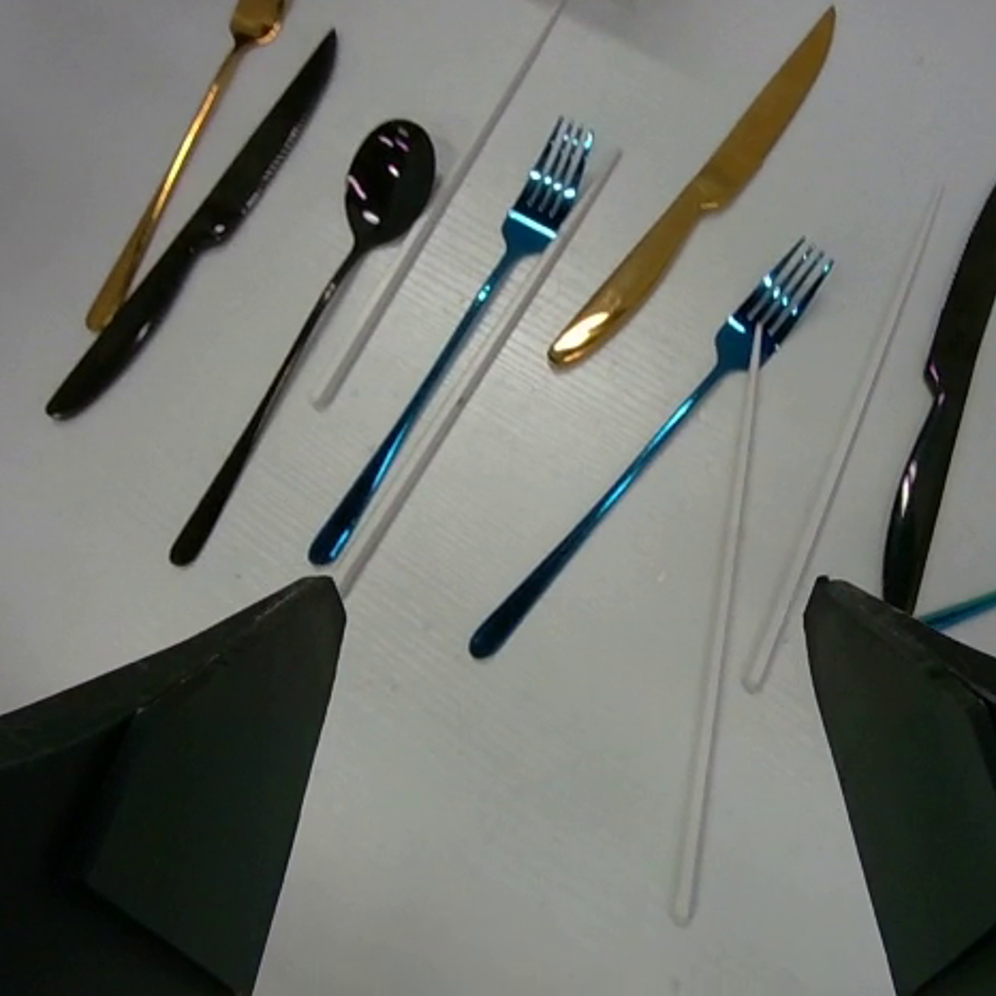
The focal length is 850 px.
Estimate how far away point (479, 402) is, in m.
0.35
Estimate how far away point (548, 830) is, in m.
0.31
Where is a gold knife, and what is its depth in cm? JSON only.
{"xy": [738, 157], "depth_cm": 36.8}
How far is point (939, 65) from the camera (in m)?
0.38
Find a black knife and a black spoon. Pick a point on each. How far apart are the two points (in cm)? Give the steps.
Black knife: at (272, 139), depth ~ 37.5 cm
Black spoon: at (392, 174), depth ~ 35.0 cm
Offset across the image ~ 6.4 cm
Depth offset = 37.5 - 35.0 = 2.5 cm
Straight-line distance = sqrt(offset across the image**2 + depth offset**2) = sqrt(6.4**2 + 2.5**2) = 6.9 cm
